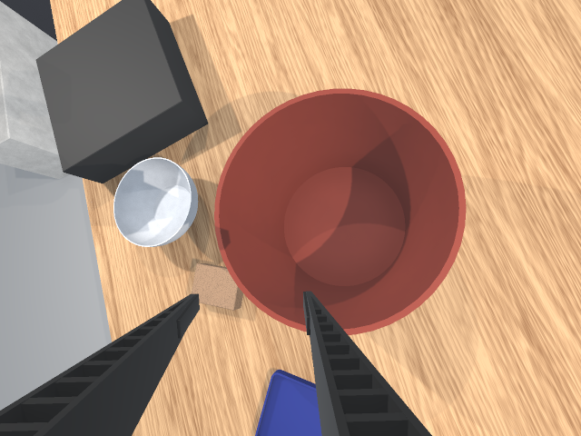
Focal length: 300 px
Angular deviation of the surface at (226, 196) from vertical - 4°
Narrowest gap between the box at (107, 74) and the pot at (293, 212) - 6.0 inches
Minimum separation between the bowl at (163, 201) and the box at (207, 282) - 1.6 inches
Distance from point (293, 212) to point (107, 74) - 12.6 inches
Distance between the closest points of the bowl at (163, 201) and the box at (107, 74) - 1.4 inches
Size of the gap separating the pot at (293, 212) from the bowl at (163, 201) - 3.6 inches
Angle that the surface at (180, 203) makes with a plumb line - 90°
